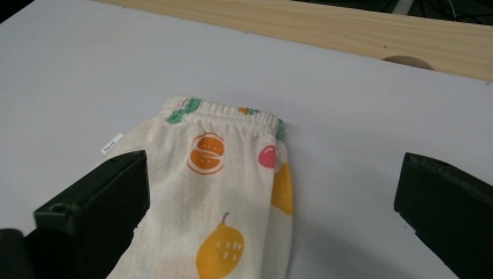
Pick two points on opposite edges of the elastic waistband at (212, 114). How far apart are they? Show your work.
Real size ≈ 8.4 cm
Opposite edges: (163, 107), (282, 124)
Size in the image = √((282 - 163)² + (124 - 107)²) = 120 px
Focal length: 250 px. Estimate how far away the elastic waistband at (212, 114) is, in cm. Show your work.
Depth = focal length × real size / size in the image = 250 × 8.4 / 120 = 17.5 cm
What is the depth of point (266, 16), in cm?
30.7
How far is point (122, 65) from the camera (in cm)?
27.2
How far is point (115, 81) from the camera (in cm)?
25.8
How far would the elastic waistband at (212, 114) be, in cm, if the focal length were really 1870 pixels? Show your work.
Depth = focal length × real size / size in the image = 1870 × 8.4 / 120 = 130.9 cm
